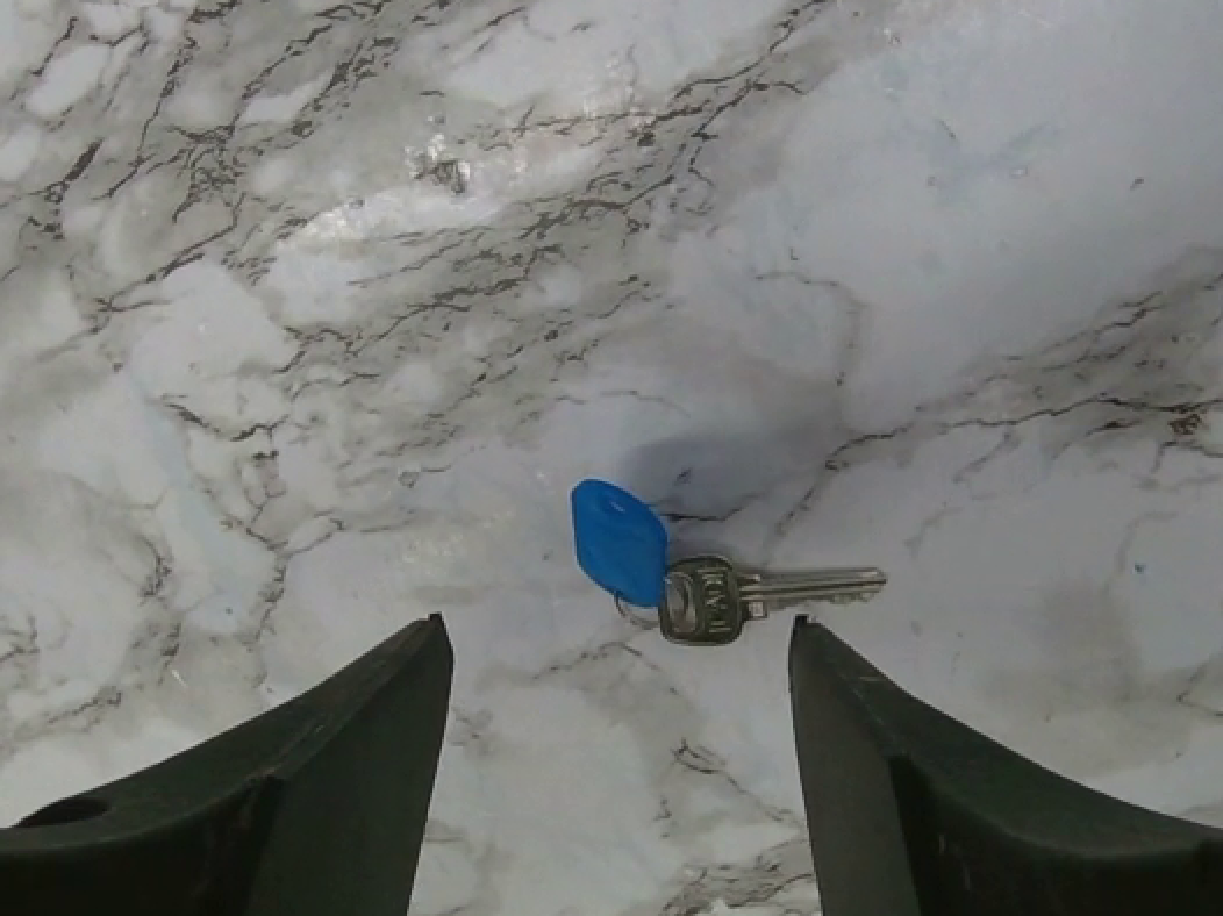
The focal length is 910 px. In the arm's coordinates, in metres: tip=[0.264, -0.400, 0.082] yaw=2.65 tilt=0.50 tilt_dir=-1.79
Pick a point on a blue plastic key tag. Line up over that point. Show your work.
Blue plastic key tag: pixel (621, 552)
Going straight down, the gripper lands at: (656, 544)
Error right in the picture ~ -0.008 m
Error up in the picture ~ -0.003 m
Picture right, in the arm's axes = (cos(yaw), sin(yaw)) = (cos(2.65), sin(2.65)) = (-0.882, 0.472)
Picture up, in the arm's axes = (-sin(yaw), cos(yaw)) = (-0.472, -0.882)
Move = error right * picture right + error up * picture up = -0.008 * (-0.882, 0.472) + (-0.003) * (-0.472, -0.882) = (0.008, -0.001) m
Goal = tip + move = (0.264, -0.400) + (0.008, -0.001) = (0.272, -0.401) m
Distance to move = sqrt(0.008**2 + (-0.001)**2) = 0.008 m
Already lined up (within 0.02 m)? 0.008 < 0.02, so yes
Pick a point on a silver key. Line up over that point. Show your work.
Silver key: pixel (714, 598)
Going straight down, the gripper lands at: (656, 544)
Error right in the picture ~ 0.010 m
Error up in the picture ~ -0.022 m
Picture right, in the arm's axes = (cos(yaw), sin(yaw)) = (cos(2.65), sin(2.65)) = (-0.882, 0.472)
Picture up, in the arm's axes = (-sin(yaw), cos(yaw)) = (-0.472, -0.882)
Move = error right * picture right + error up * picture up = 0.010 * (-0.882, 0.472) + (-0.022) * (-0.472, -0.882) = (0.002, 0.024) m
Goal = tip + move = (0.264, -0.400) + (0.002, 0.024) = (0.266, -0.376) m
Distance to move = sqrt(0.002**2 + 0.024**2) = 0.024 m
Already lined up (within 0.02 m)? 0.024 >= 0.02, so no
